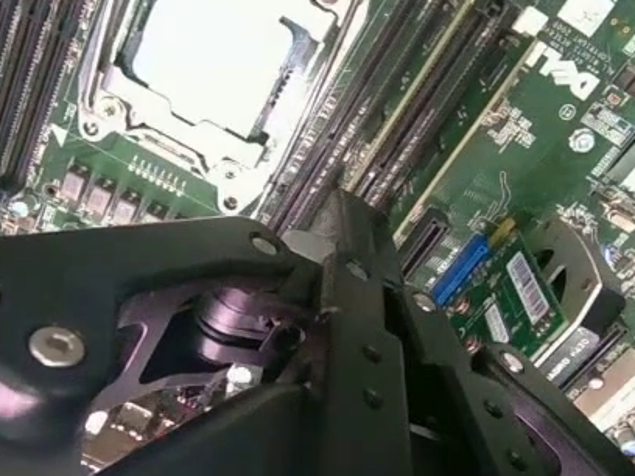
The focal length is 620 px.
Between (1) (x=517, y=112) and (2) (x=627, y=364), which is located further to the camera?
(2) (x=627, y=364)

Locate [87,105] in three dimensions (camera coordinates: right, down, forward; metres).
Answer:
(-0.079, -0.045, 0.212)

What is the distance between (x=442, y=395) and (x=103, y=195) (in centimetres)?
16.4

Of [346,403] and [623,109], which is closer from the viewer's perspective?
[346,403]

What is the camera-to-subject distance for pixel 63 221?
23.8cm

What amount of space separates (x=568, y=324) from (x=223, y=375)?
0.323 ft

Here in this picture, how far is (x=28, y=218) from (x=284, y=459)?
0.196m

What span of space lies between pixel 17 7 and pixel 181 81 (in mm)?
59

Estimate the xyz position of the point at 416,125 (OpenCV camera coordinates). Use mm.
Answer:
(33, -38, 209)

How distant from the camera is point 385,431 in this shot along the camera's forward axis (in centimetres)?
8.0

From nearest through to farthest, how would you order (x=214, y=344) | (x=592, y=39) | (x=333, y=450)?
1. (x=333, y=450)
2. (x=214, y=344)
3. (x=592, y=39)

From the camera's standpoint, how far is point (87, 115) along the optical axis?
8.53 inches

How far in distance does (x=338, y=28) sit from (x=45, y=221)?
135 mm

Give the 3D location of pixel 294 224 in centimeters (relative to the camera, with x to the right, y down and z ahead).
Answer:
(-0.8, -0.5, 23.0)

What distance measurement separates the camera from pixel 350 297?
119mm

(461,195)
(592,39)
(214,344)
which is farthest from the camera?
(461,195)

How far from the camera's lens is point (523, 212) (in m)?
0.222

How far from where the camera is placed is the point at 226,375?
0.114 meters

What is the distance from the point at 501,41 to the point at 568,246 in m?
0.065

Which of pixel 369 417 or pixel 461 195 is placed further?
pixel 461 195

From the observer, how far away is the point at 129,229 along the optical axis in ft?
0.331

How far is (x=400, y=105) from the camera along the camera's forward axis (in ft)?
0.678

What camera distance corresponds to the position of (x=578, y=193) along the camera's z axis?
21.8cm
